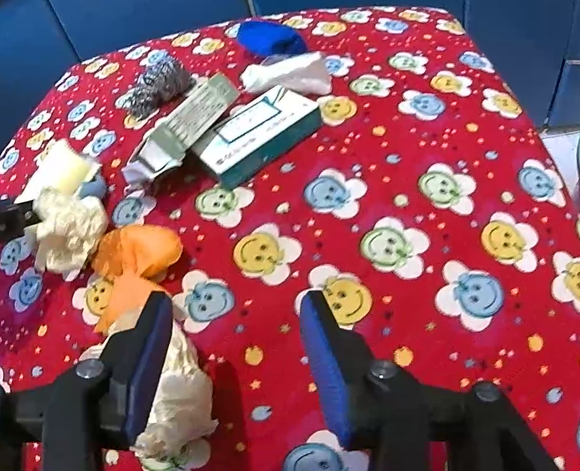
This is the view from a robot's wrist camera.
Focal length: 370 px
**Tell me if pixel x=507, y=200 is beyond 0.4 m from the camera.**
no

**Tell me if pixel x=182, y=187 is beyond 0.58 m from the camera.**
no

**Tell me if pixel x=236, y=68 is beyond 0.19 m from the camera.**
yes

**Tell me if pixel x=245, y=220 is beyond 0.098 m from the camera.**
yes

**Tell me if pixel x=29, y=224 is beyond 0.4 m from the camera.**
no

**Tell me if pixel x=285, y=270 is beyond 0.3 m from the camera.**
no

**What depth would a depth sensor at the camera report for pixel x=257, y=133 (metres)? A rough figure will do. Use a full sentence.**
By my estimate, pixel x=257, y=133 is 0.24 m from the camera.

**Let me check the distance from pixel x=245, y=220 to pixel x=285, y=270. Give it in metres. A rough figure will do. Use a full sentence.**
Measured point to point, pixel x=245, y=220 and pixel x=285, y=270 are 0.05 m apart.

